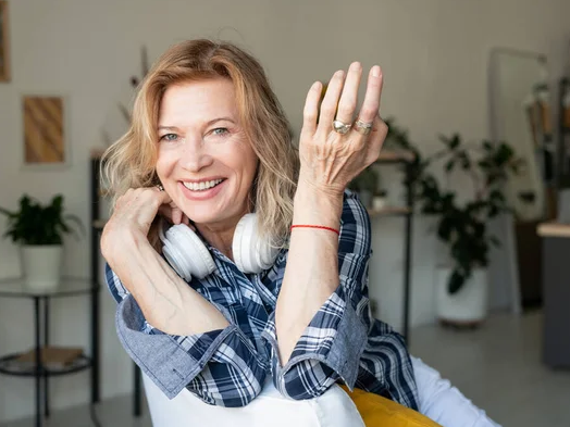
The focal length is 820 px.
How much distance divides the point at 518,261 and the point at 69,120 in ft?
13.7

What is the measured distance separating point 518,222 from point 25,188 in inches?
169

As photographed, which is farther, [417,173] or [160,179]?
[417,173]

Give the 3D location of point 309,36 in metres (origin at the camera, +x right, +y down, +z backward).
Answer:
(0.15, -1.11, -5.14)

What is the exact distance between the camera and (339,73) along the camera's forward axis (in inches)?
51.8

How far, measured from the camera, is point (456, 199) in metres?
6.38

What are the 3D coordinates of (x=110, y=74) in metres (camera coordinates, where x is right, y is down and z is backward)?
(-0.88, -0.70, -4.11)

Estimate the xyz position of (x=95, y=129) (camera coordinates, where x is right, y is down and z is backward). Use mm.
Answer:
(-950, -419, -4072)

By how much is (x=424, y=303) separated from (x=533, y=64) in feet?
7.87

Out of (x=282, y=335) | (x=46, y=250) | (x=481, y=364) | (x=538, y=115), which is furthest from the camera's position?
(x=538, y=115)

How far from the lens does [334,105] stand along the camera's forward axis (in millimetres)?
1318

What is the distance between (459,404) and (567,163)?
5.98m

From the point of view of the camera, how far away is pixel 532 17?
23.0 ft

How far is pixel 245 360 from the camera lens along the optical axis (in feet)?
4.75

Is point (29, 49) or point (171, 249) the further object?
point (29, 49)

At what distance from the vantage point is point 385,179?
5.68m

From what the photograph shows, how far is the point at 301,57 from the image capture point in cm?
508

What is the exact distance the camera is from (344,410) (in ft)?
4.60

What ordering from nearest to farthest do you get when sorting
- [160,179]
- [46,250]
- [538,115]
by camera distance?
[160,179] < [46,250] < [538,115]

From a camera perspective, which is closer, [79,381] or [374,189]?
[79,381]

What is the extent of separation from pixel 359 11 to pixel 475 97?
57.2 inches

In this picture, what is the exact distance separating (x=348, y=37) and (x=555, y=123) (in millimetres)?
2927

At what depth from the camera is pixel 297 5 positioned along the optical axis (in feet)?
16.6
